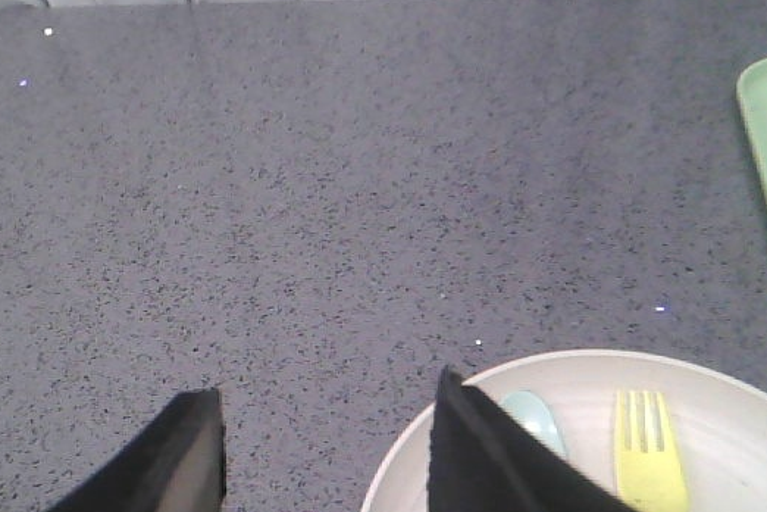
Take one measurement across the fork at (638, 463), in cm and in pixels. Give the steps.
Physical size ≈ 2.4 cm
Endpoints: (616, 469), (677, 455)
Size in the image = √((677 - 616)² + (469 - 455)²) = 63 px
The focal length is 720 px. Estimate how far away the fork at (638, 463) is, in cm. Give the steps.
Distance = focal length × physical size / size in the image = 720 × 2.4 / 63 = 27.4 cm
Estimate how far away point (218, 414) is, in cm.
11.0
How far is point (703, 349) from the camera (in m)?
0.33
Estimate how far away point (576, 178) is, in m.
0.41
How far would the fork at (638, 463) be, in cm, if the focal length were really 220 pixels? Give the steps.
Distance = focal length × physical size / size in the image = 220 × 2.4 / 63 = 8.4 cm
